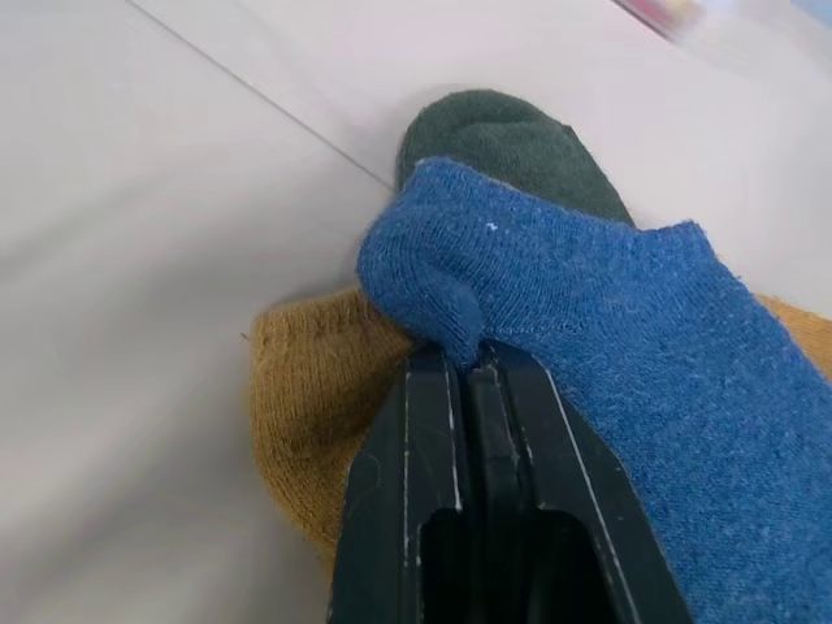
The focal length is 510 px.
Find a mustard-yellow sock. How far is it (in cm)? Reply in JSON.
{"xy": [311, 390], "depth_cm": 9.3}
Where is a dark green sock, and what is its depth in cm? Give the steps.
Pixel: (507, 144)
Endpoints: (404, 134), (594, 161)
Span in the image = √((594 − 404)² + (161 − 134)²) = 192 px
Physical span ≈ 6.0 cm
Distance = focal length × physical span / span in the image = 510 × 6.0 / 192 = 15.9 cm
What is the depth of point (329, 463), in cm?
9.3
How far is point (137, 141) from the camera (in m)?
0.124
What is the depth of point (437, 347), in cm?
8.8
